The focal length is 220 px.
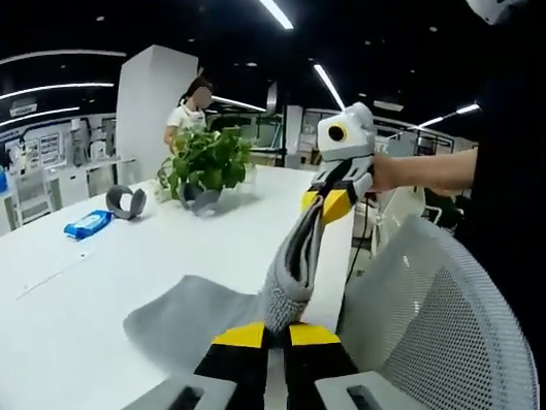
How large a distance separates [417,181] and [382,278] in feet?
0.613

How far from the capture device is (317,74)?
4.092 metres

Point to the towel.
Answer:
[297, 265]

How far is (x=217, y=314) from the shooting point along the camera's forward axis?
0.304 m

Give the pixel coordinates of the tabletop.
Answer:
(74, 291)

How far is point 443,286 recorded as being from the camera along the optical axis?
0.569ft

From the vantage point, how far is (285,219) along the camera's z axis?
72.2 centimetres

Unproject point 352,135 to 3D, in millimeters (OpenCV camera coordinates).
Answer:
(109, -98, 280)

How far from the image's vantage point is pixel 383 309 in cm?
25.5

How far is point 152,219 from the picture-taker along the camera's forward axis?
0.650 meters

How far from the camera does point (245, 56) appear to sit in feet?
11.392

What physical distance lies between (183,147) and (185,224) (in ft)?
1.120

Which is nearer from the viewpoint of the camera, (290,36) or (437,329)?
(437,329)

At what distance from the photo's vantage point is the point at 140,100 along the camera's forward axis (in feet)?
8.811

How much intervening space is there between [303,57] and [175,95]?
7.851ft

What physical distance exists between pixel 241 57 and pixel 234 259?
4325 mm

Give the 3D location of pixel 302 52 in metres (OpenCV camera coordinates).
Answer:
(0.493, -2.773, 3.212)

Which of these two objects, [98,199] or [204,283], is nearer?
[204,283]

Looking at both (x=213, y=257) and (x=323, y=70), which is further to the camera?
(x=323, y=70)
